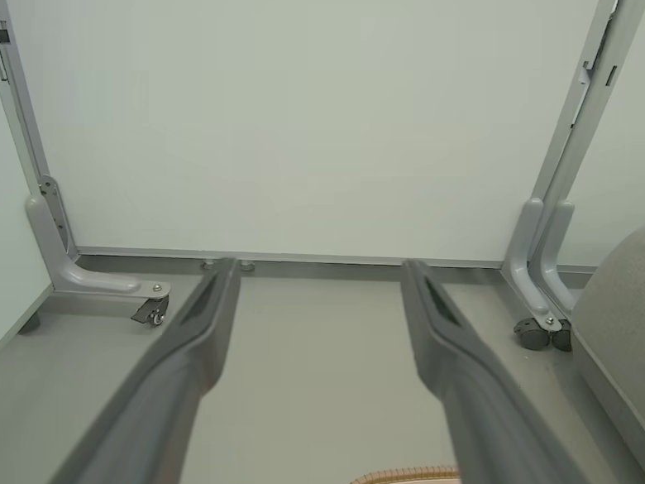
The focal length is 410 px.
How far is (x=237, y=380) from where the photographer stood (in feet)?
2.284

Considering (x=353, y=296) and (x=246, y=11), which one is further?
(x=353, y=296)

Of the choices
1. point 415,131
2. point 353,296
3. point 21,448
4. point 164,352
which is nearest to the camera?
point 164,352

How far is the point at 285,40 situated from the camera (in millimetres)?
708

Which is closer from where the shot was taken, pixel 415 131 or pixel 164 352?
pixel 164 352

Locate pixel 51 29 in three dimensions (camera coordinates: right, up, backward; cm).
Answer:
(-45.5, 35.8, -67.6)

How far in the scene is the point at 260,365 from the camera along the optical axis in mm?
737

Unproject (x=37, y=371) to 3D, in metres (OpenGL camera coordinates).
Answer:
(-0.511, -0.231, -0.676)

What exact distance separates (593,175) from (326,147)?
0.558 meters

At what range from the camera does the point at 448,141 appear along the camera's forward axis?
807mm

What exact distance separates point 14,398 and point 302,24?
0.790 m

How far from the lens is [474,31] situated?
71.7cm

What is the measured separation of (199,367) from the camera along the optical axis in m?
0.082

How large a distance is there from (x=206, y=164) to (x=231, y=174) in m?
0.051

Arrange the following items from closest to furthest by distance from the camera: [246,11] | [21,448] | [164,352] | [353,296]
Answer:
[164,352] → [21,448] → [246,11] → [353,296]

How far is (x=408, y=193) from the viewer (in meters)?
0.856

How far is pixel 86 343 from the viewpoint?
745mm

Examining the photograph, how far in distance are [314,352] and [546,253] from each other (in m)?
0.571

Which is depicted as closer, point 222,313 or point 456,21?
point 222,313

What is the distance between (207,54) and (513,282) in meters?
0.769

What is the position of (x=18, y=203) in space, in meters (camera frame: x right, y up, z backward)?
(-0.511, 0.067, -0.656)

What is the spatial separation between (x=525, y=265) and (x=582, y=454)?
0.425m

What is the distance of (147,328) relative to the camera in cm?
79.3
